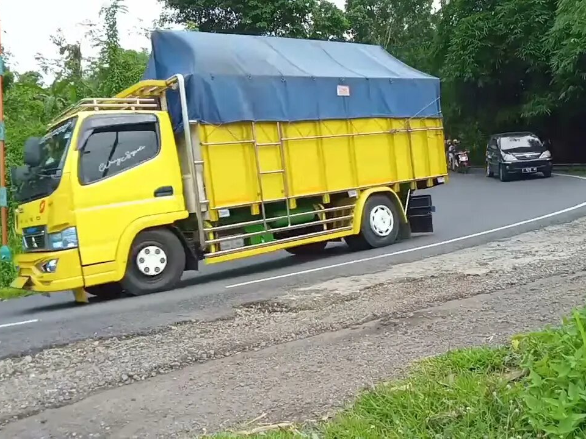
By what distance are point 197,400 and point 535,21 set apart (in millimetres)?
26205

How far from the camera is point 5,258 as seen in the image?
37.9ft

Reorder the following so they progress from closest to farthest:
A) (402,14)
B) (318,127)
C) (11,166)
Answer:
1. (318,127)
2. (11,166)
3. (402,14)

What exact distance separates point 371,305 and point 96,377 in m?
2.68

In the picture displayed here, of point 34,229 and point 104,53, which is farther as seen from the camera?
point 104,53

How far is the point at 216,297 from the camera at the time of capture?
758 cm

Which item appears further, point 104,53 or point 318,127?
point 104,53

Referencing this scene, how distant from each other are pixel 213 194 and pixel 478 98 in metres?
25.1

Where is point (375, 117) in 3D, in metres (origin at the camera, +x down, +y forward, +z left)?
(-1.65, 10.91, -1.33)

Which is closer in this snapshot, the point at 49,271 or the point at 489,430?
the point at 489,430

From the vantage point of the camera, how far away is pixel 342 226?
10.6m

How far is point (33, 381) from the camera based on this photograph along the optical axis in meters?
5.05

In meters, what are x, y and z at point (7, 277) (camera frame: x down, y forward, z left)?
(1.02, 11.84, 5.04)

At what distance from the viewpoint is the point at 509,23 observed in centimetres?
2774

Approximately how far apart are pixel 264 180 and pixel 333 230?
1490 mm

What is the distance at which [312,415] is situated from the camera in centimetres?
398

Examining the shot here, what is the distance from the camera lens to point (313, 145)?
10.2 metres

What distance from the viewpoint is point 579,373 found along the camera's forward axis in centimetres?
345

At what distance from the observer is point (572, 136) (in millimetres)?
30201

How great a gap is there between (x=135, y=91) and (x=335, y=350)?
5.77m

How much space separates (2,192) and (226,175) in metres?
4.18

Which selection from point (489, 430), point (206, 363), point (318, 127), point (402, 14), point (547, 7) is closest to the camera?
point (489, 430)

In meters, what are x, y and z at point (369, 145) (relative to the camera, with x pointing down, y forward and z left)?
(-1.19, 10.83, -1.23)
